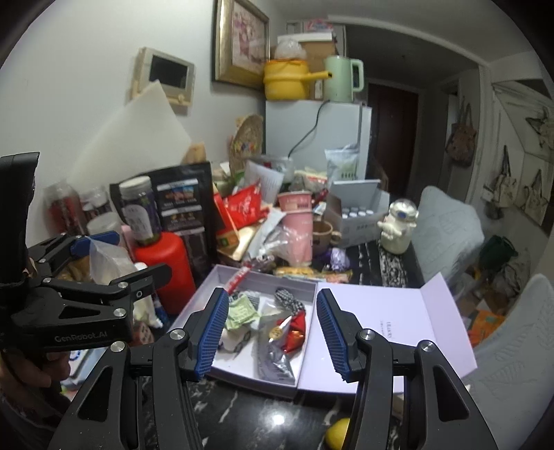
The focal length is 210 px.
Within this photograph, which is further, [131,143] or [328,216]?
[328,216]

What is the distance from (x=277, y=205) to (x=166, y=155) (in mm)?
352

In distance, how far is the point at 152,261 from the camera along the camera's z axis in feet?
1.070

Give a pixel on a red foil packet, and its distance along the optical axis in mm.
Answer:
(294, 332), 323 mm

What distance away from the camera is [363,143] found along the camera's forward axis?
0.858 metres

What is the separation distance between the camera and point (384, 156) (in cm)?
322.7

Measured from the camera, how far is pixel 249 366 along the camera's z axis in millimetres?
310

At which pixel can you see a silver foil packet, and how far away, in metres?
(274, 357), 0.269 metres

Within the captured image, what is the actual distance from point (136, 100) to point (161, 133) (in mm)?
128

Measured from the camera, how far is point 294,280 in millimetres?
425

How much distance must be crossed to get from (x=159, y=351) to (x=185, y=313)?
323mm

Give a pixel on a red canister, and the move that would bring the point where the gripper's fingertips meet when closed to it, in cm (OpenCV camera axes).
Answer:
[179,276], offset (-17.7, 3.9, 24.0)

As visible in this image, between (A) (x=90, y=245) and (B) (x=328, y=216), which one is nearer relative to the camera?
(A) (x=90, y=245)

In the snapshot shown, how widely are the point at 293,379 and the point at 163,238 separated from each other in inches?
13.04

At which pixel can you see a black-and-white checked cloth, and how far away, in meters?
(291, 305), 0.387 meters

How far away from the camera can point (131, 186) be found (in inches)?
11.25

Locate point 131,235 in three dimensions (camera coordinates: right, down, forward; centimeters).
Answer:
(-26.2, -0.1, 33.3)

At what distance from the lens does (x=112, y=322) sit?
0.253 feet

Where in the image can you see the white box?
(254, 378)

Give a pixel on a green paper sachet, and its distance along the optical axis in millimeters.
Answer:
[242, 312], 344 millimeters

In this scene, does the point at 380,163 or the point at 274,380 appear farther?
the point at 380,163

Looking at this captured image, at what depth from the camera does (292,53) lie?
685 mm

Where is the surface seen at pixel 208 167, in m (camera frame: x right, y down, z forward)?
(-0.131, -0.140, 0.407)
